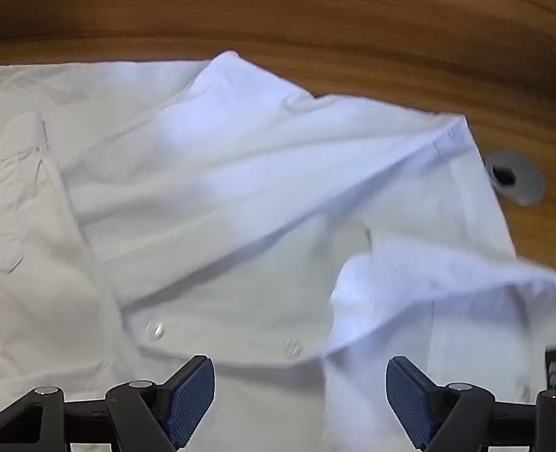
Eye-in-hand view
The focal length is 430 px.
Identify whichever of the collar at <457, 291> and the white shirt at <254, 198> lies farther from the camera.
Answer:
The white shirt.
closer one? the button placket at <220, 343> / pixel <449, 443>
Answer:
Pixel <449, 443> is closest.
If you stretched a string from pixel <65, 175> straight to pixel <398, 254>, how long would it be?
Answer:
Around 10.3 inches, point to point.
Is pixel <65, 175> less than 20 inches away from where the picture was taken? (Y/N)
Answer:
Y
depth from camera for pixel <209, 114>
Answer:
Roughly 14.1 inches from the viewpoint.
